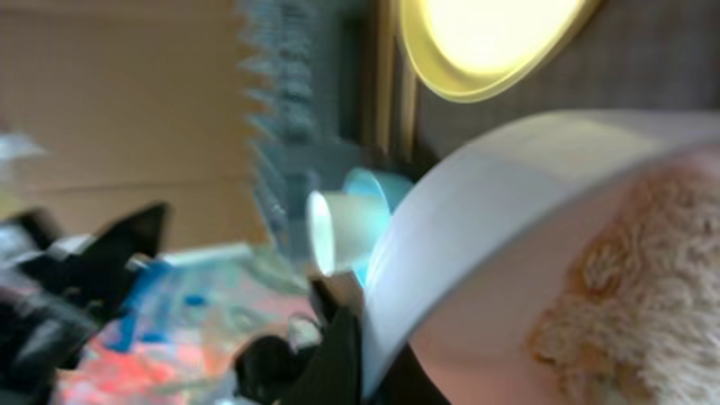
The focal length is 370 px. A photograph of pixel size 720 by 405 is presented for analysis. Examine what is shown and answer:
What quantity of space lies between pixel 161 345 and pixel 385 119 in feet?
3.384

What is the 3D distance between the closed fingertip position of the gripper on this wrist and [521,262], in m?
0.062

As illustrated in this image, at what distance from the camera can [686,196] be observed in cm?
9.9

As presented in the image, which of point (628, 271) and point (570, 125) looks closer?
point (570, 125)

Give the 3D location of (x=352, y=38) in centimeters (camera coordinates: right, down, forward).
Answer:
(-0.5, -19.1, 43.0)

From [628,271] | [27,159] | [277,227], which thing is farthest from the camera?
[27,159]

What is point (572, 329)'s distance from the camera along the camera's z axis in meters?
0.131

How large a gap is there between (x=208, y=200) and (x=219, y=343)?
46.7 cm

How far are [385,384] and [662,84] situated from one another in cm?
16.5

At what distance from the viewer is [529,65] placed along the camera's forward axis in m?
0.191

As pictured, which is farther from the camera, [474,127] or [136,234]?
[136,234]

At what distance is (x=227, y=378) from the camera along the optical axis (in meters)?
0.516

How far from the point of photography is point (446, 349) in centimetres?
12.5

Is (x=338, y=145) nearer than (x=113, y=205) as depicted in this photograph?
Yes

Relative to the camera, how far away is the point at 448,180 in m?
0.086

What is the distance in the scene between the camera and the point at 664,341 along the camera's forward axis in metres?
0.120

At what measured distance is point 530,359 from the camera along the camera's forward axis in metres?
0.134

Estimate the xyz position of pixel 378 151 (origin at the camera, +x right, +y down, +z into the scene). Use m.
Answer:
(0.024, -0.055, 0.405)

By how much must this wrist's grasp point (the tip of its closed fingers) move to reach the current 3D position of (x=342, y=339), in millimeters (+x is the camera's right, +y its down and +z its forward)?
(-3, -7, -20)

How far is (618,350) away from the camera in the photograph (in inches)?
5.02

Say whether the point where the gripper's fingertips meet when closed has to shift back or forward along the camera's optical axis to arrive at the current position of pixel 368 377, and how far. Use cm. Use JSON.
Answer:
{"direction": "back", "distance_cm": 3.3}

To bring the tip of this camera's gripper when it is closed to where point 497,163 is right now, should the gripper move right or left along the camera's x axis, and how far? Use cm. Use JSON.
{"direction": "right", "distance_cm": 3.0}

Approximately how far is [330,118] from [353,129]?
0.034m

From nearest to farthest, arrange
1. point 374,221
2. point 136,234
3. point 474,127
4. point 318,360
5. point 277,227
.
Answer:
point 318,360 → point 474,127 → point 374,221 → point 136,234 → point 277,227

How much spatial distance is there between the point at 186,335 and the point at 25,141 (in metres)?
0.638

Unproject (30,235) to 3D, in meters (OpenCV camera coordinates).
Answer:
(-0.305, 0.033, 0.338)

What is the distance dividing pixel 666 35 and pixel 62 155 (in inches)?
41.06
